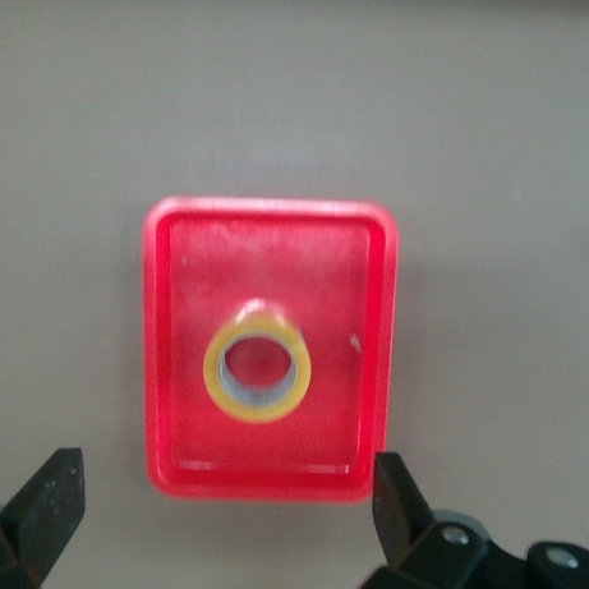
Gripper-to-red tray seen at <307, 268> alignment offset, please. (Unit: cm) No need to be exact. Leave out the unit. Use signs: + is right and up.
Answer: (+6, +3)
Report the distance the red tray seen at <307, 268> lies ahead of the fingertips along the gripper's heading. (Unit: cm) No need to be exact. Leave out the unit.
Answer: 39
How far is the tape in front of your fingers, counting only the gripper's forward direction? (Unit: cm) No need to be exact. Leave out the unit.
Answer: 35
